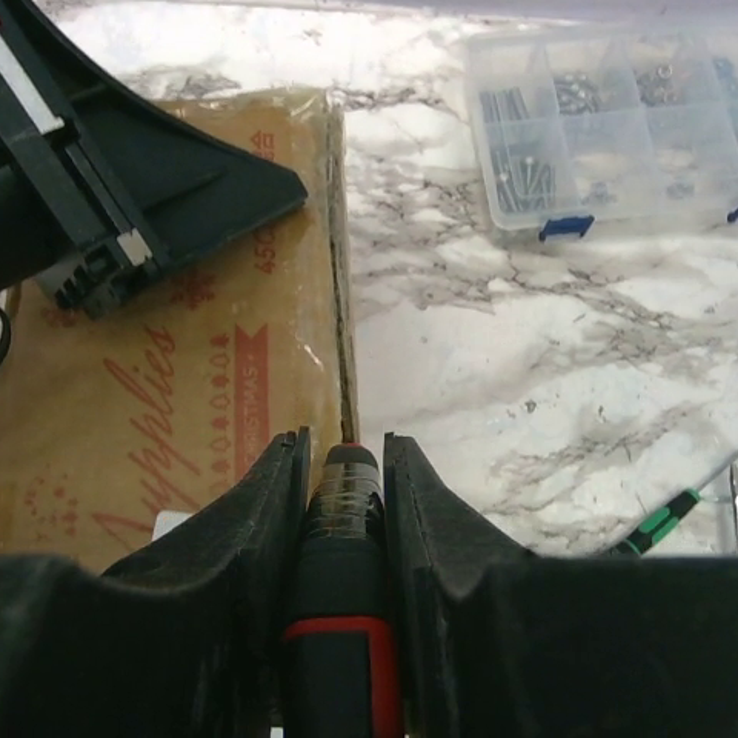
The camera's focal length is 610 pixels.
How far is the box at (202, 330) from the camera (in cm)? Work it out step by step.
Real span: about 13.6 cm
Endpoints: (13, 341), (350, 322)
Span in pixels = sqrt((350 - 13)^2 + (341 - 322)^2) = 338 px
Depth = focal length * real span / span in pixels = 610 * 13.6 / 338 = 24.5 cm
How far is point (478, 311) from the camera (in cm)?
37.5
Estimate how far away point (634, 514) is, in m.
0.341
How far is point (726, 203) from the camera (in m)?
0.353
